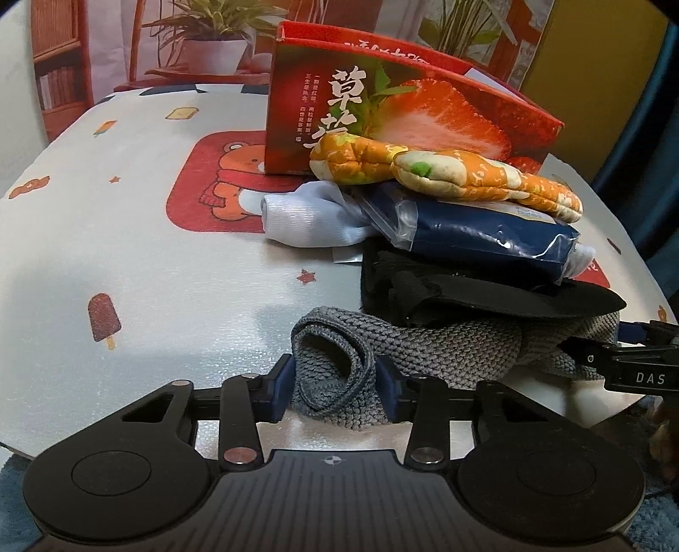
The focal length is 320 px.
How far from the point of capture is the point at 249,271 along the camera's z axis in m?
0.195

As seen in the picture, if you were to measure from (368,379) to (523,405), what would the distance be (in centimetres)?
6.6

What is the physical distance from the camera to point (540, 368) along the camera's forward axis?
17.3 centimetres

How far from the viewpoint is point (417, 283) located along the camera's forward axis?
0.452ft

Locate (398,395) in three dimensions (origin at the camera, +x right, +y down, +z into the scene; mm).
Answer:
(19, 34, 92)

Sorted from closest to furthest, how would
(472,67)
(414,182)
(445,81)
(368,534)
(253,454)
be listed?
(368,534)
(253,454)
(414,182)
(445,81)
(472,67)

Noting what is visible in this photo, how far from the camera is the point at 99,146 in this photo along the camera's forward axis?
0.879ft

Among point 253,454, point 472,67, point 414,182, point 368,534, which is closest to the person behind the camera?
point 368,534

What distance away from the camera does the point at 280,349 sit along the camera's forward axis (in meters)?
0.165

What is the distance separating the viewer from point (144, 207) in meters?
0.216

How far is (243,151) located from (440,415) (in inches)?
11.57

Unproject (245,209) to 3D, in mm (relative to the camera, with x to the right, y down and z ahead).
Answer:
(-68, -58, 232)

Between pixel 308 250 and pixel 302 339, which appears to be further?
pixel 308 250

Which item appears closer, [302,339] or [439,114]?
[302,339]

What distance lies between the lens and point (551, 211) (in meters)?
0.169

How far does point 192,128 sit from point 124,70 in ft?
1.406

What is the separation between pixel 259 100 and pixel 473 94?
29.9 cm

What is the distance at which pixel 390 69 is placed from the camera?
19.7 cm

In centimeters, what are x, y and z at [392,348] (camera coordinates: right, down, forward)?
(2.5, 2.7, 13.3)

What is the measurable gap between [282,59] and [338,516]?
0.812ft

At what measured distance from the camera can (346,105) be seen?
220 mm

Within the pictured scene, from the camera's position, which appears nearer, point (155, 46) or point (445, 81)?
point (445, 81)

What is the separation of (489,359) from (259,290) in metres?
0.132
